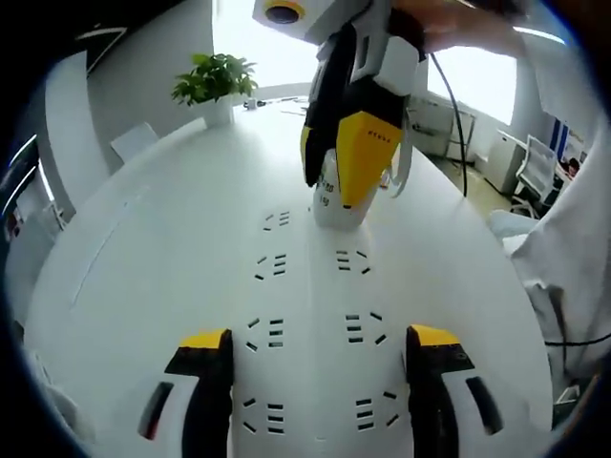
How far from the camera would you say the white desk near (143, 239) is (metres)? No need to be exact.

0.20m

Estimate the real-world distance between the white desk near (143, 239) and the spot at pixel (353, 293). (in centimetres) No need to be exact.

27cm

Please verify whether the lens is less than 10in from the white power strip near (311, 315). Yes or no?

Yes

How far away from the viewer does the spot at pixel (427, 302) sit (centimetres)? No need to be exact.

13cm

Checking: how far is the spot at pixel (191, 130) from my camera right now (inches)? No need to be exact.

30in

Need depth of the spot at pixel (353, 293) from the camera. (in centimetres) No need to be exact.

11cm

